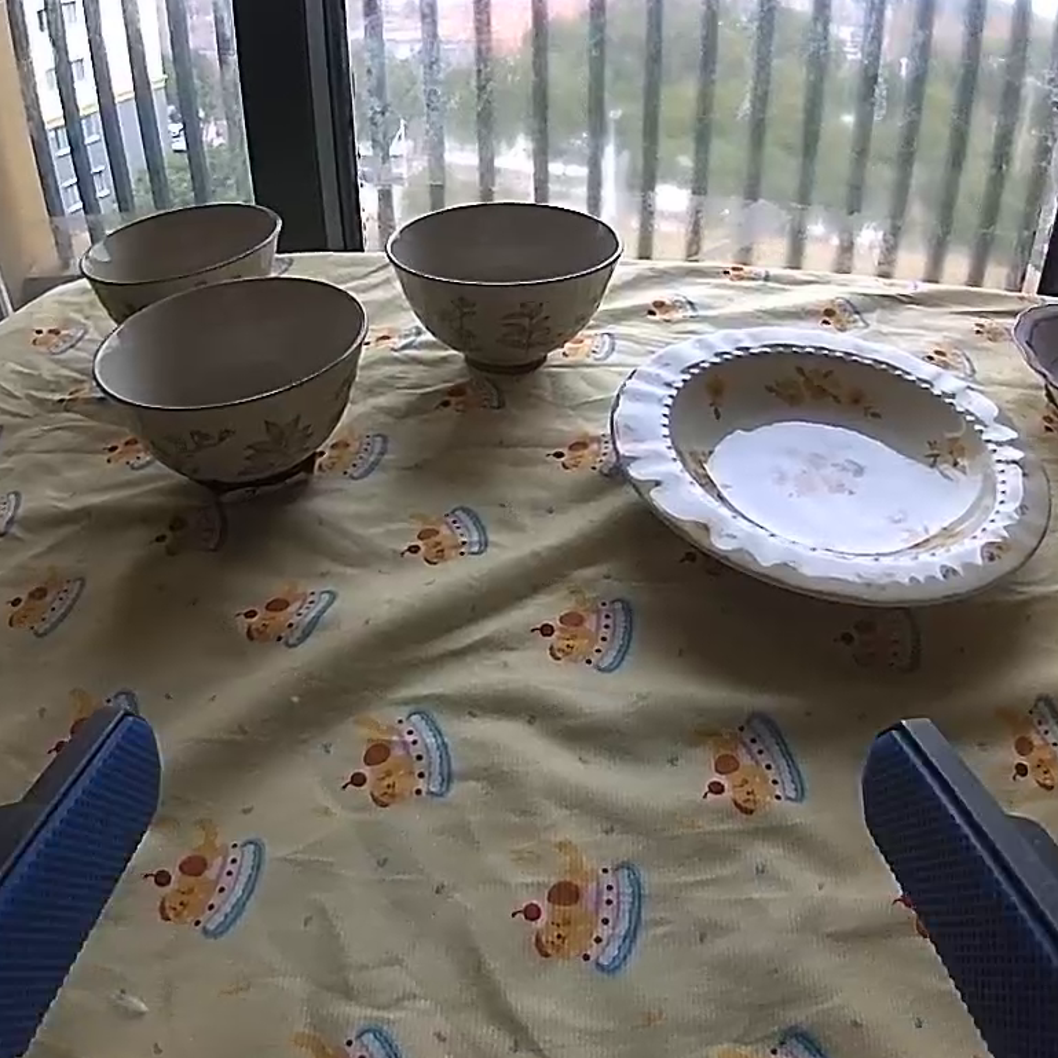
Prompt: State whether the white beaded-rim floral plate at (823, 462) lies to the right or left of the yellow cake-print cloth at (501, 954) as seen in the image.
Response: right

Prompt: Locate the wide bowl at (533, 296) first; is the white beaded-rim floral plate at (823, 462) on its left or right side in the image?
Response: right

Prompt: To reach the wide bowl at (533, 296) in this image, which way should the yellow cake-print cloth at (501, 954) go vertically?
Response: up

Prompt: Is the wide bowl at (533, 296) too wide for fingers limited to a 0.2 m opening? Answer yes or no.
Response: No.

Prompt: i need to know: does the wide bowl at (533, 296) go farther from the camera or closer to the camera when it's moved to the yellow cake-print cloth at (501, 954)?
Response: closer

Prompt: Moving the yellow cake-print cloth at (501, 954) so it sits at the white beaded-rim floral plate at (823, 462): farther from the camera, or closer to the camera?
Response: farther

